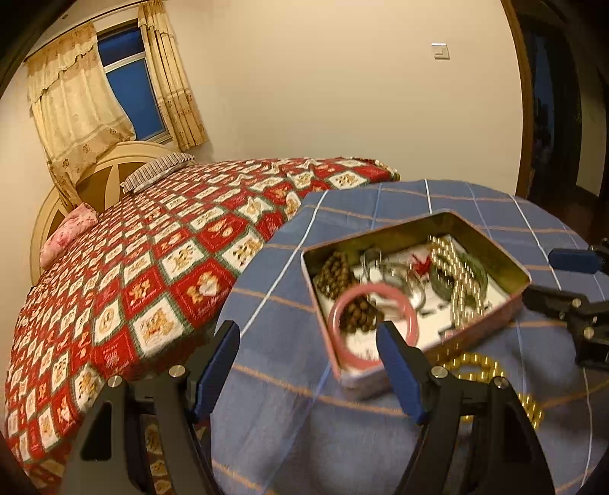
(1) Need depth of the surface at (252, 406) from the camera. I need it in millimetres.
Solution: 158
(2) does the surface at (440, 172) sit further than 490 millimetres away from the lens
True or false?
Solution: true
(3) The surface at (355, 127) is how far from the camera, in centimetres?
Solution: 133.5
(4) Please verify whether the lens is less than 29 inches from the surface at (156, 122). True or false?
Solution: false
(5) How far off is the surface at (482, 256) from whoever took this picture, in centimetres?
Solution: 21.1
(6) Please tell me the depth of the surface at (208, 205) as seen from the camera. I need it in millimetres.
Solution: 558
